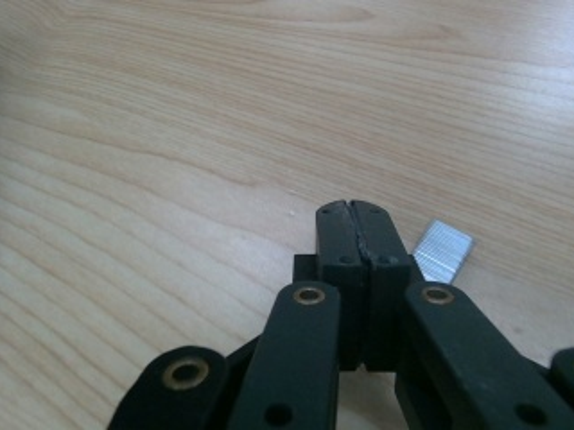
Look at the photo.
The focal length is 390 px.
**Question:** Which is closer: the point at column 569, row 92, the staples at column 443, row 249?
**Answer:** The staples at column 443, row 249

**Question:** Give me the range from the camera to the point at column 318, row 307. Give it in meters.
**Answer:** 0.068 meters

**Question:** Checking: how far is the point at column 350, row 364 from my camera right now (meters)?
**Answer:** 0.079 meters

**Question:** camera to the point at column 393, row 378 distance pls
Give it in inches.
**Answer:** 3.1 inches

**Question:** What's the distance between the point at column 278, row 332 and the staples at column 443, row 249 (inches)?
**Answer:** 2.4 inches

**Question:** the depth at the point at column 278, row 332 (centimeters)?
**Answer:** 6.2 centimeters

